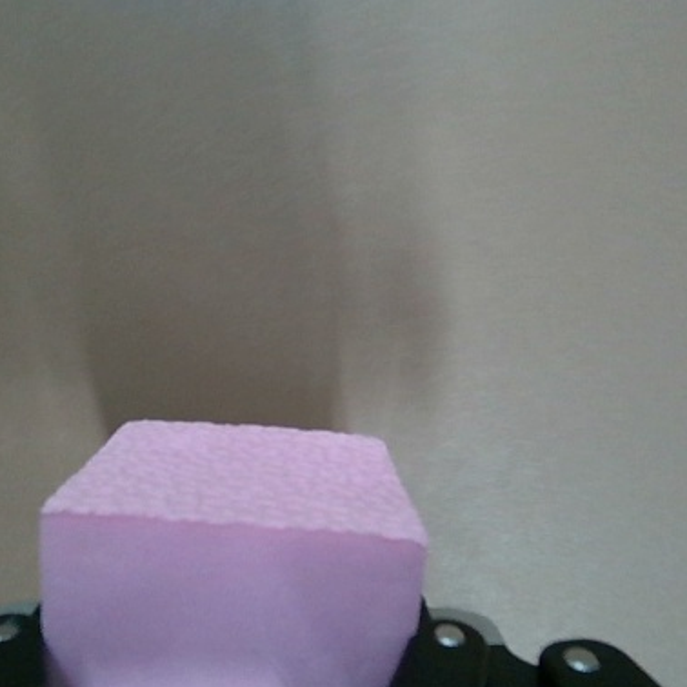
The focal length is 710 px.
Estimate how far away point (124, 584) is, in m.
0.11
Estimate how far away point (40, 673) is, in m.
0.10
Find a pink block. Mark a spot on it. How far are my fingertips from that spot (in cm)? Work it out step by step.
Where the fingertips would meet: at (245, 592), depth ≈ 16.4 cm
Pink block: at (233, 571), depth ≈ 10.6 cm
Ahead = object depth - fingertip depth = 10.6 - 16.4 = -5.8 cm
Right of the fingertips ≈ 0.2 cm
Down from the fingertips ≈ -2.5 cm
Straight-line distance = sqrt(ahead^2 + right^2 + down^2) = sqrt((-5.8)^2 + 0.2^2 + (-2.5)^2) = 6.3 cm
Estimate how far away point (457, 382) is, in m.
0.20
